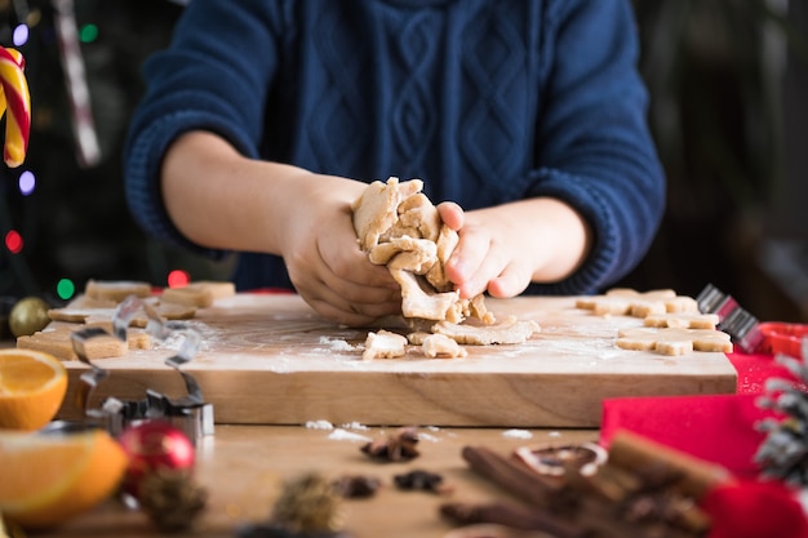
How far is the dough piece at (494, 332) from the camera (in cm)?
105.1
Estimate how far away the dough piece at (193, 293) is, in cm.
127.7
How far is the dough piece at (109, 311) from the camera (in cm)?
119.2
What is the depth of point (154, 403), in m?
0.856
